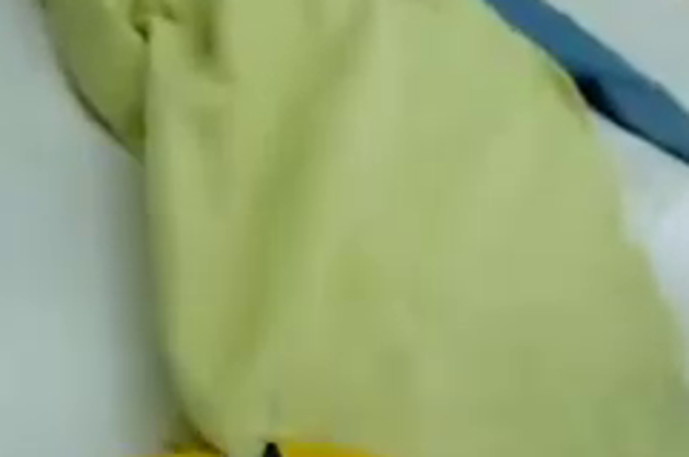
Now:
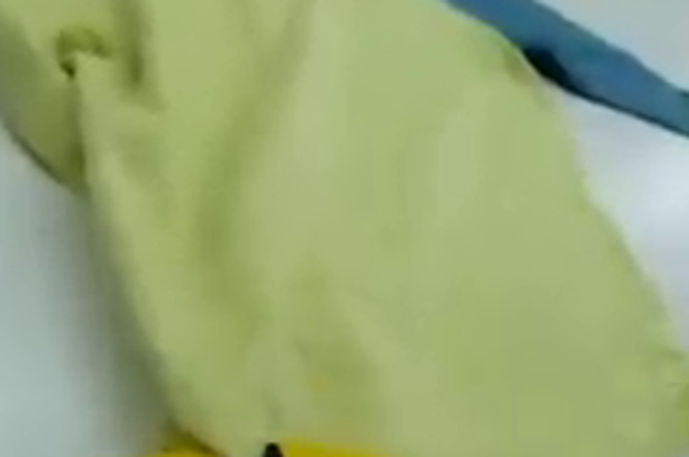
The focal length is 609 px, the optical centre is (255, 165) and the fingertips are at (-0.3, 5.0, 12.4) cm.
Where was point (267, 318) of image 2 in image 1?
[297, 314]
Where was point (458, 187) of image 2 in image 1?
[506, 201]
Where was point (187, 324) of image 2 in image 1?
[217, 313]
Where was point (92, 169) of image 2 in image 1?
[152, 138]
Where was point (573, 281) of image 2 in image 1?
[605, 307]
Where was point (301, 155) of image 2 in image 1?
[356, 149]
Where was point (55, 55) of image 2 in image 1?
[128, 16]
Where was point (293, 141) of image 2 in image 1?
[349, 134]
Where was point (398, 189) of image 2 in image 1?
[452, 197]
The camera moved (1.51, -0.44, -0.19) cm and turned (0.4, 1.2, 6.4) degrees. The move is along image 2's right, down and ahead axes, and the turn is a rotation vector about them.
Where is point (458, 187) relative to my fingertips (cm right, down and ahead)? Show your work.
Match in image 1: (506, 201)
Lens distortion: too large to triangulate
Depth ≈ 23.2 cm
Right of the camera ≈ 8.0 cm
Down from the camera ≈ 0.9 cm
From the fingertips = (right, down, depth) - fingertips = (8.0, 0.9, 23.2) - (-0.3, 5.0, 12.4) = (8.3, -4.1, 10.8) cm
Between the fingers? no
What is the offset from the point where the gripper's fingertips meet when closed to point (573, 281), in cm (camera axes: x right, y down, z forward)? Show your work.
Match in image 1: (605, 307)
Lens distortion: too large to triangulate
Depth ≈ 22.4 cm
Right of the camera ≈ 13.1 cm
Down from the camera ≈ 4.8 cm
From the fingertips = (right, down, depth) - fingertips = (13.1, 4.8, 22.4) - (-0.3, 5.0, 12.4) = (13.4, -0.2, 10.0) cm
Between the fingers? no
